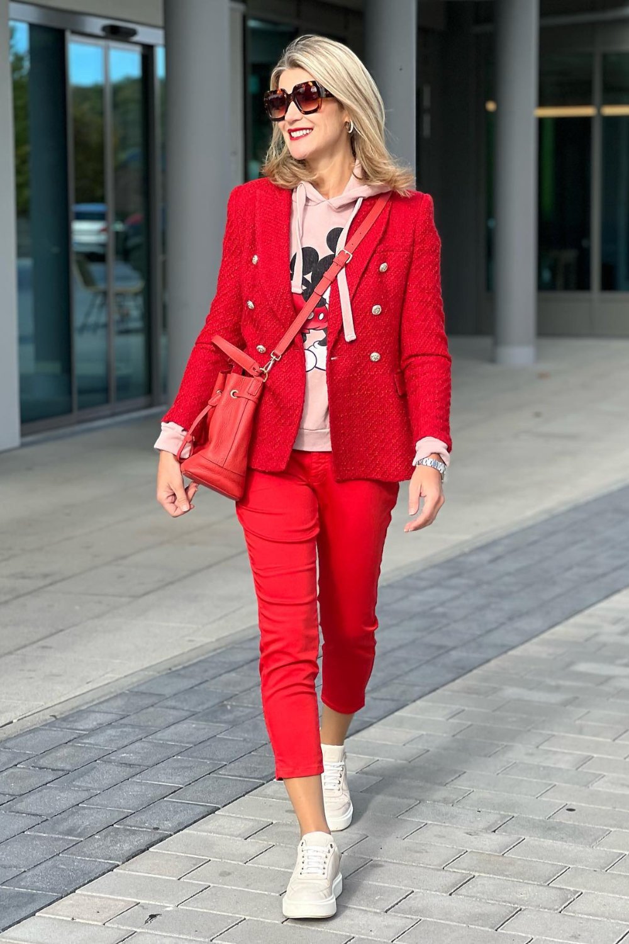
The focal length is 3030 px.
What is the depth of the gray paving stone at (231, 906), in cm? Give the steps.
Edge pixels: (179, 909), (281, 902)
Physical size ≈ 23.5 cm
Apparent size = sqrt((281 - 179)^2 + (909 - 902)^2) = 102 px
Distance from the camera = focal length * physical size / apparent size = 3030 * 23.5 / 102 = 698.1 cm
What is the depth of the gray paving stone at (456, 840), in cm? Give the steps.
Edge pixels: (406, 836), (515, 845)
Physical size ≈ 28.0 cm
Apparent size = sqrt((515 - 406)^2 + (845 - 836)^2) = 109 px
Distance from the camera = focal length * physical size / apparent size = 3030 * 28.0 / 109 = 778.3 cm
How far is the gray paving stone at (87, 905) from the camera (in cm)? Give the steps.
Edge pixels: (38, 915), (136, 901)
Physical size ≈ 22.5 cm
Apparent size = sqrt((136 - 38)^2 + (915 - 901)^2) = 99 px
Distance from the camera = focal length * physical size / apparent size = 3030 * 22.5 / 99 = 688.6 cm
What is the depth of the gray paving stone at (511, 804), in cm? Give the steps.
Edge pixels: (458, 802), (566, 807)
Physical size ≈ 29.5 cm
Apparent size = sqrt((566 - 458)^2 + (807 - 802)^2) = 108 px
Distance from the camera = focal length * physical size / apparent size = 3030 * 29.5 / 108 = 827.6 cm
